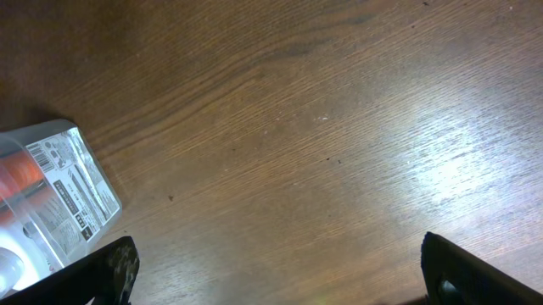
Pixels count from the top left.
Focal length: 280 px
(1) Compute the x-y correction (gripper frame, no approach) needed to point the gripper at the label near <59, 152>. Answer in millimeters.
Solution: It's 177 mm left and 25 mm down.
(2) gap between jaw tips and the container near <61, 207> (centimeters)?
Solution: Distance is 19.3 cm.
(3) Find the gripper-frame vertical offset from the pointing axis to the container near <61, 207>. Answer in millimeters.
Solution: Shift 54 mm down.
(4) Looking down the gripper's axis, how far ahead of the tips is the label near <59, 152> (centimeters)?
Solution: 13.5 cm forward.
